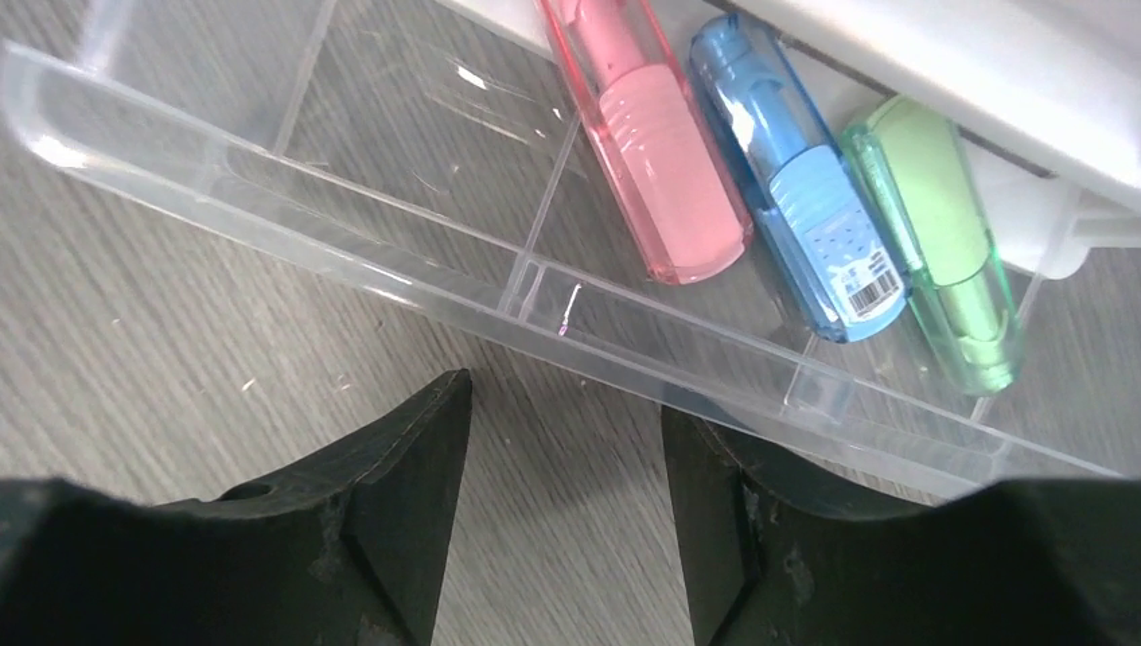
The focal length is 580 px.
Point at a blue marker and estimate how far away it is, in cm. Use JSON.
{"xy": [837, 261], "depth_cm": 14.0}
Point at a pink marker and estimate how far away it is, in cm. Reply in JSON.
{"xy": [678, 201], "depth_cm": 13.0}
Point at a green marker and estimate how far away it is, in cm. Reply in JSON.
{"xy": [900, 144], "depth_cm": 14.2}
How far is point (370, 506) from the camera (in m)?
0.080
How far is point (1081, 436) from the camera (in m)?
0.190
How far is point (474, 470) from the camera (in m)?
0.158
